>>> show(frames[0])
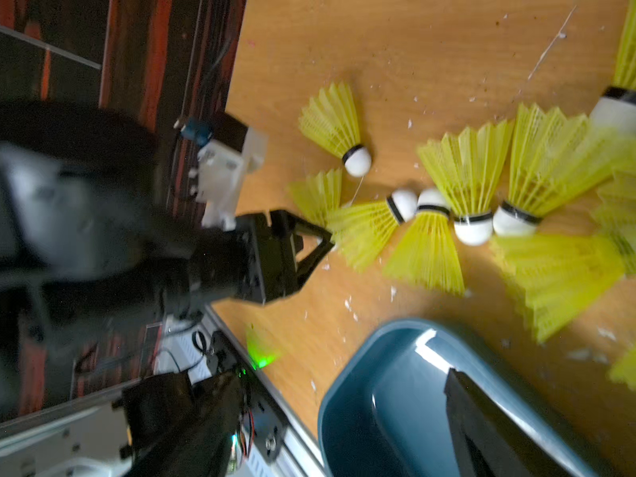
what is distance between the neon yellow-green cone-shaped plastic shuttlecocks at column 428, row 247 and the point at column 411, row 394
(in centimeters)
12.4
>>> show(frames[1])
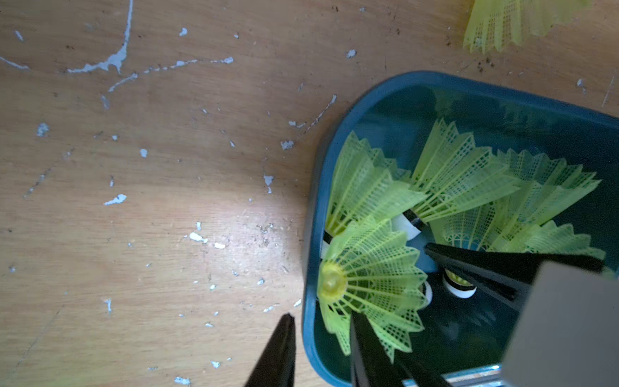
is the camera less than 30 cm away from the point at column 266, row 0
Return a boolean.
true
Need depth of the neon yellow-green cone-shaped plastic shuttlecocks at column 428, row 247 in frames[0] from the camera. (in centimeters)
21.2
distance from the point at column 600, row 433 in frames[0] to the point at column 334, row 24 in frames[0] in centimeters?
40.9
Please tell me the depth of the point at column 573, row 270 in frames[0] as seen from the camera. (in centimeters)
14.4
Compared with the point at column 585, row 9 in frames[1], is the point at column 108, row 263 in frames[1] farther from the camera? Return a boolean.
false
